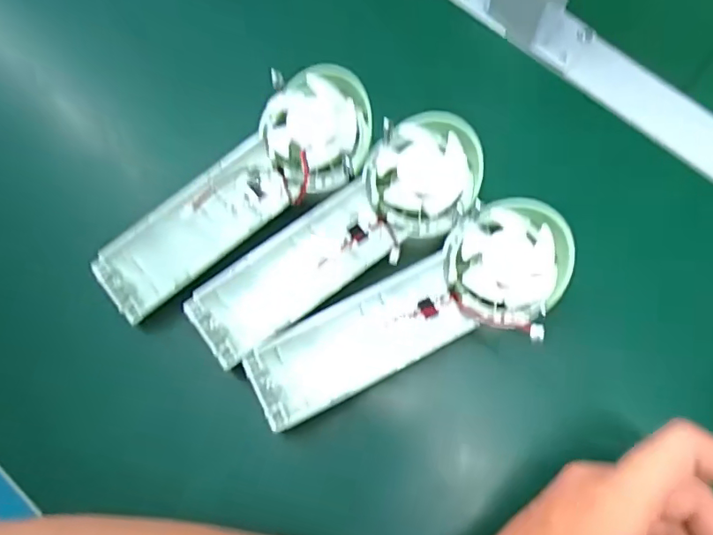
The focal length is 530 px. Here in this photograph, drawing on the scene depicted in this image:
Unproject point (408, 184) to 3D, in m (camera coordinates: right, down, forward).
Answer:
(0.028, -0.044, 0.284)

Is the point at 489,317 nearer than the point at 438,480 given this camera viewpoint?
Yes

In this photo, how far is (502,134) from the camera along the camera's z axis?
12.83 inches

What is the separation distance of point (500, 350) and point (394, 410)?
72mm

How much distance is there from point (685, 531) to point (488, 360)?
0.12 metres

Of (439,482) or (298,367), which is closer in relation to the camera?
(298,367)

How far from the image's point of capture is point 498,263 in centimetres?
27.0

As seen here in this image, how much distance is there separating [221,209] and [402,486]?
7.51 inches

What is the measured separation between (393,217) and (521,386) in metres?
0.13

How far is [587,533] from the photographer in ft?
0.66

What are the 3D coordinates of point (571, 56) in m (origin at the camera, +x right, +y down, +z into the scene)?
(0.146, -0.143, 0.351)

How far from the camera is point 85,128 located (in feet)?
1.54

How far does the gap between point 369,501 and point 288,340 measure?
109 millimetres

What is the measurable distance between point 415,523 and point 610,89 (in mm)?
304

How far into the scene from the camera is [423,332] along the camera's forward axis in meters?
0.28

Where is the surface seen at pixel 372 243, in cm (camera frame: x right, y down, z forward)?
(1.0, -1.4, 30.1)

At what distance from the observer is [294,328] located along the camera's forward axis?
0.914 ft

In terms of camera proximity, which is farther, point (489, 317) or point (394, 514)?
point (394, 514)

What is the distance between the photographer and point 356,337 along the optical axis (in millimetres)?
277

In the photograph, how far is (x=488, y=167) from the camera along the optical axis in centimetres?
32.3

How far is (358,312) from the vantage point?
0.921 ft
